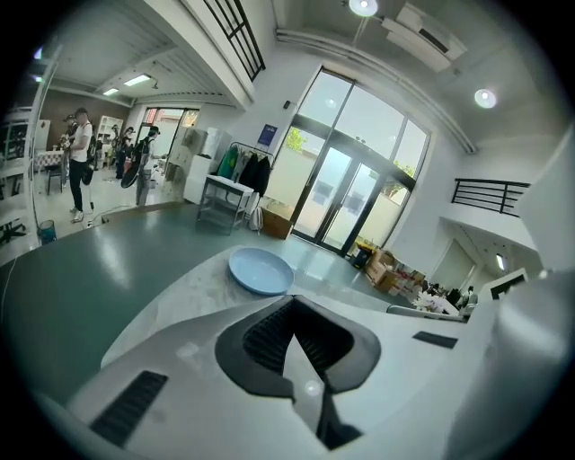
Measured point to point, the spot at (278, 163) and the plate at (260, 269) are two hundred eighty-six centimetres apart.
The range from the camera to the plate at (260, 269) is fifty centimetres.
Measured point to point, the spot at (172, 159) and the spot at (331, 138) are three hundred fifty-four centimetres apart.
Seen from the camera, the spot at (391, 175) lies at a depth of two hundred sixty-seven centimetres.
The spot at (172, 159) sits two hundred twenty-two centimetres from the camera.
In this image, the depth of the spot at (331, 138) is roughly two hundred sixty centimetres.
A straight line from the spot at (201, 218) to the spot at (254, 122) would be two hundred eighteen centimetres long.
